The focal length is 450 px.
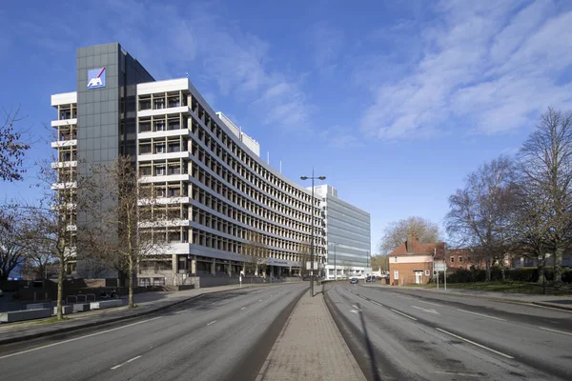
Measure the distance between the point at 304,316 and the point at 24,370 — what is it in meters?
11.8

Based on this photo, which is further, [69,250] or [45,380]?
[69,250]

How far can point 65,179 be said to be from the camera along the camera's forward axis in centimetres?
2192

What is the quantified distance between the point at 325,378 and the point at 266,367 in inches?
62.0

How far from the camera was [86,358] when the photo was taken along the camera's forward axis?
1102 centimetres

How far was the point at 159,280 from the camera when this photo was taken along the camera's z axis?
57.9 meters

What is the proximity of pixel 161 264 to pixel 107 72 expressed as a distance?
1082 inches

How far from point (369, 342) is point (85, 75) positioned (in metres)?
62.7

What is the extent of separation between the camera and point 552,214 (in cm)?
3325

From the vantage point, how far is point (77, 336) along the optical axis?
15523 mm

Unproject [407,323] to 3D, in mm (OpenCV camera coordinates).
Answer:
(4743, 5190, 17688)

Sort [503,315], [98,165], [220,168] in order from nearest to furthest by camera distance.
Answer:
[503,315] < [98,165] < [220,168]

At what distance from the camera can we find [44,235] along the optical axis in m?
21.1

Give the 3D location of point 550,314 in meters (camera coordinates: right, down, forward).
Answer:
(12.30, 5.79, 21.08)

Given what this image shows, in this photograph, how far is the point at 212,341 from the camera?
13.5m

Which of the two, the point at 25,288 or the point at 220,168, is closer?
the point at 25,288

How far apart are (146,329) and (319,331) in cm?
714

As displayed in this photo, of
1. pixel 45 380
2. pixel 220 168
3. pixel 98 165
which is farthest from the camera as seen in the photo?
pixel 220 168

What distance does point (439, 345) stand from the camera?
12.2m

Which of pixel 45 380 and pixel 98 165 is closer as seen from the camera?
pixel 45 380

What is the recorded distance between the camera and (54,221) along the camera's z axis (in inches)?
836

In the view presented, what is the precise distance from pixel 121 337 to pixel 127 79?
185 feet

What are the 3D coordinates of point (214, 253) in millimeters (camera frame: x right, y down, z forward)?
(-11136, 9808, 70125)
